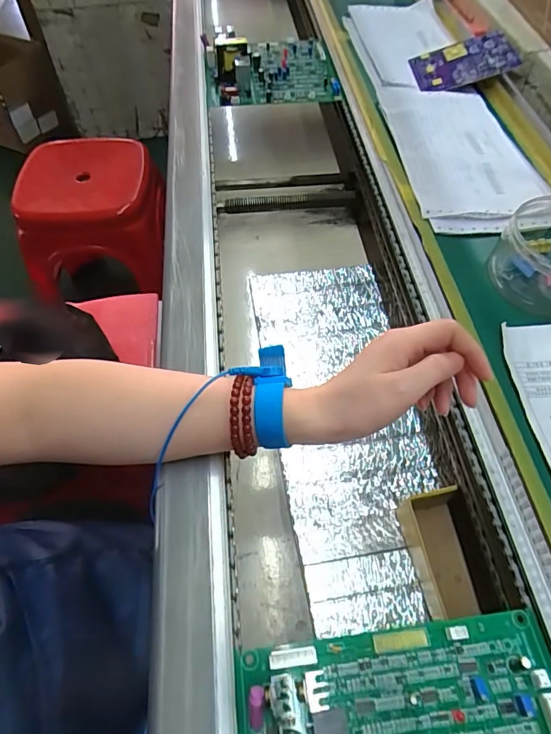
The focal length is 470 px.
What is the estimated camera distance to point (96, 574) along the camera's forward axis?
0.422 m

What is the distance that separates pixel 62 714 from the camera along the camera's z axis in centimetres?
33.4

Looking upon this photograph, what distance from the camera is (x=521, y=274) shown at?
1.413ft

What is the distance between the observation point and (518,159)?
0.519 meters

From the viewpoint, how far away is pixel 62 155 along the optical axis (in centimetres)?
104.2

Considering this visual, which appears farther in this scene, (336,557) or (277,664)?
(336,557)

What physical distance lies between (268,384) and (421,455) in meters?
0.211

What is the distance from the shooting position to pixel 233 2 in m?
1.180

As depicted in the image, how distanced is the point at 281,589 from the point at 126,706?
5.57 inches

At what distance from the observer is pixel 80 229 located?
95.7 centimetres

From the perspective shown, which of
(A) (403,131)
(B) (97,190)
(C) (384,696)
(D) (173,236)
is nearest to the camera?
(C) (384,696)

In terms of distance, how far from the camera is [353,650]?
29.3 centimetres

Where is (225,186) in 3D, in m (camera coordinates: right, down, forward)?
(-0.069, -0.250, 0.626)

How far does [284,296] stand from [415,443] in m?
0.223

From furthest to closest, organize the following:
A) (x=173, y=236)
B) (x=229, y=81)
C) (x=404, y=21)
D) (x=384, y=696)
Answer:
(x=404, y=21) > (x=229, y=81) > (x=173, y=236) > (x=384, y=696)

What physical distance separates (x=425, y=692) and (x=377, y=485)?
17.6 centimetres

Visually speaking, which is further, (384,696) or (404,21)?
(404,21)

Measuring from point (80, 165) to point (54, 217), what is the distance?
184 millimetres

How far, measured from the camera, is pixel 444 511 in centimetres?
42.6

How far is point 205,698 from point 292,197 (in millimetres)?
543

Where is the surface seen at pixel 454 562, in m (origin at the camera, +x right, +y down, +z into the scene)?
(0.151, 0.163, 0.407)

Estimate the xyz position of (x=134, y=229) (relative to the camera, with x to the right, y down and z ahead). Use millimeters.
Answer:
(-289, -285, 940)
